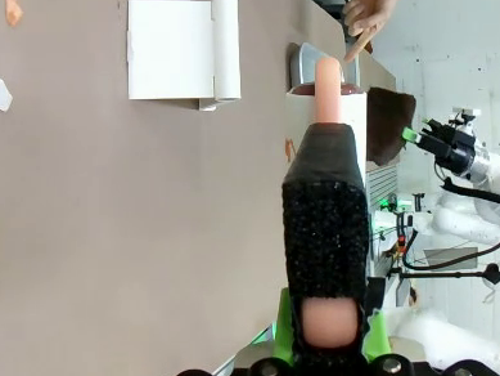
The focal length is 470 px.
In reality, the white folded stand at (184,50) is 11.2 centimetres wide.
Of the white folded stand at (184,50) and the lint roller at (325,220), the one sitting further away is the white folded stand.
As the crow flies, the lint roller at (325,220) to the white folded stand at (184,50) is 39.7 centimetres.
